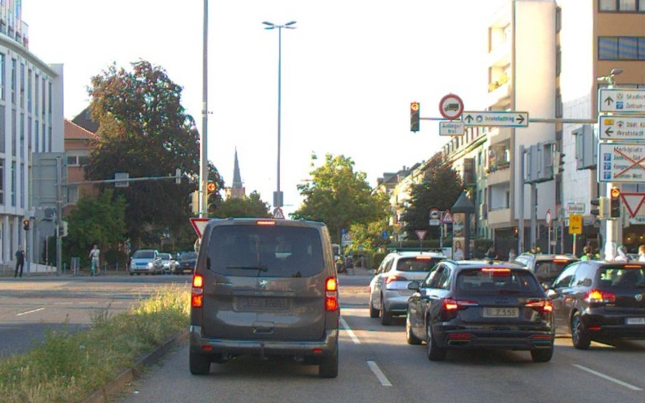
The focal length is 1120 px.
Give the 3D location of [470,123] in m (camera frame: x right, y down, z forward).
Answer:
(4.33, -2.16, 33.15)

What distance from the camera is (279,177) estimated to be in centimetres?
6670

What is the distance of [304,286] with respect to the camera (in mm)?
13250

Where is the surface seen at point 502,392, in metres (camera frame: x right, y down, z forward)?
(2.03, 2.06, 12.65)

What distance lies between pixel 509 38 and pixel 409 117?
47.3 metres

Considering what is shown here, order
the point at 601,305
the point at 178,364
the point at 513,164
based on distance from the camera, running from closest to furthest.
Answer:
the point at 178,364 → the point at 601,305 → the point at 513,164

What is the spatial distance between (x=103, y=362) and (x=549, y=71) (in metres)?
69.5

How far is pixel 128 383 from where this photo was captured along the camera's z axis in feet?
41.2

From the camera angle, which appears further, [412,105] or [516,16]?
[516,16]

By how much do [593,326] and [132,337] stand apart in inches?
298

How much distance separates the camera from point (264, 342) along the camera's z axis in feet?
43.1

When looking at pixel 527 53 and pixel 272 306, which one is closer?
pixel 272 306

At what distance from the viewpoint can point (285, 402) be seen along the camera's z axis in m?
11.5

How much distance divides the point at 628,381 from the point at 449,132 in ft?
63.6

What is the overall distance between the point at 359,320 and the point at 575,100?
51.3 metres

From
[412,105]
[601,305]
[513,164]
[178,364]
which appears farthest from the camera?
[513,164]

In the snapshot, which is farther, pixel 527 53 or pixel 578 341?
pixel 527 53

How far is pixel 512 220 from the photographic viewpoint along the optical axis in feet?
255

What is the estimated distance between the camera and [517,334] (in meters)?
15.6

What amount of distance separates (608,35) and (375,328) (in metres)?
52.3

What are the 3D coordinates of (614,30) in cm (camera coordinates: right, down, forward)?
(1815, -1013, 7096)

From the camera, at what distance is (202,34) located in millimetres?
31850

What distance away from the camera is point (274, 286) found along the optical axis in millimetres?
13298
